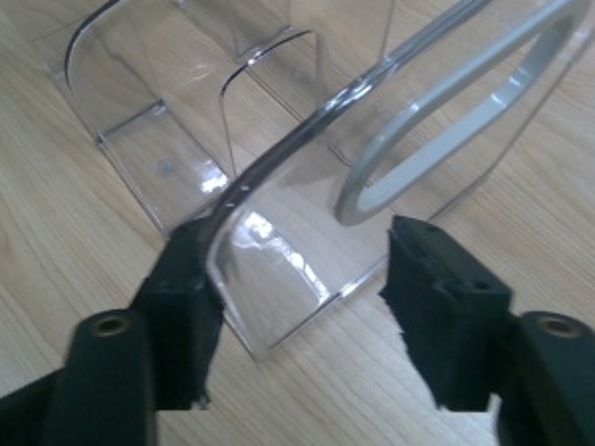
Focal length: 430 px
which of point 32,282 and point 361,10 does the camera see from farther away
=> Point 361,10, by depth.
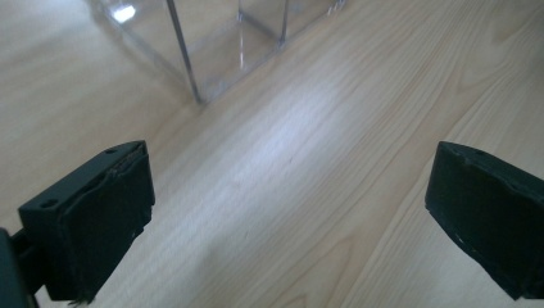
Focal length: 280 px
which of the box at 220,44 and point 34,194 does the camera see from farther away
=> The box at 220,44, by depth.
